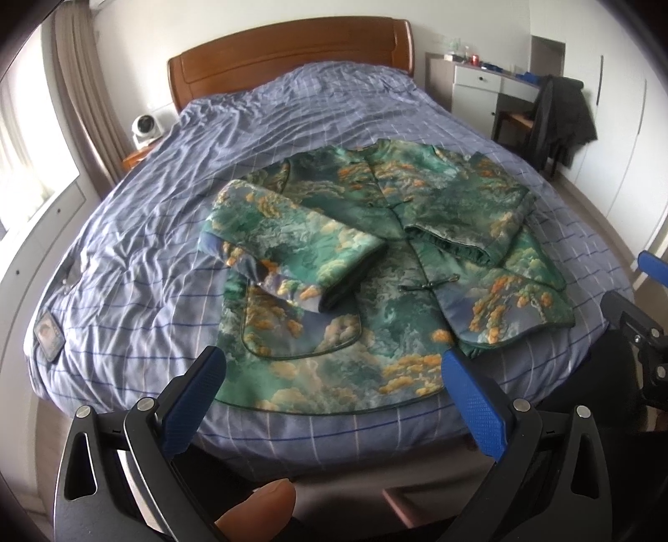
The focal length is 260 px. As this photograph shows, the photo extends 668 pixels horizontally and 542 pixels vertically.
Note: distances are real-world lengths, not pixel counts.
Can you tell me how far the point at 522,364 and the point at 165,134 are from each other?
93.79 inches

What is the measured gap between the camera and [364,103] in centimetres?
102.6

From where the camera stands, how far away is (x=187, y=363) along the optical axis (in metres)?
0.28

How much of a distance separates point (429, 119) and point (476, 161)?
1.755 feet

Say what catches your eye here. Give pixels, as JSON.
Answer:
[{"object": "phone", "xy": [48, 336]}]

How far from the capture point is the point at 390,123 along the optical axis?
788mm

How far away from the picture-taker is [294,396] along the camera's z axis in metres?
0.24

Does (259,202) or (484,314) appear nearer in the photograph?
(484,314)

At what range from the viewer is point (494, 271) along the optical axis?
0.28m

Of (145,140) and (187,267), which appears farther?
(145,140)

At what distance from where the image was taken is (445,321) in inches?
10.61

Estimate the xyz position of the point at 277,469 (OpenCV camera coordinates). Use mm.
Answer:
(-73, 260, 269)

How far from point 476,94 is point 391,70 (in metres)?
0.63

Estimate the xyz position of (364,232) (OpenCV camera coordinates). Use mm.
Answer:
(45, -59, 350)

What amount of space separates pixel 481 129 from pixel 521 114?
538mm

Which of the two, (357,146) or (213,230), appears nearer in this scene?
(213,230)

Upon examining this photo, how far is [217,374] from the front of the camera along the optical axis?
0.10 m

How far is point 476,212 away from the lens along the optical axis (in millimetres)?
362
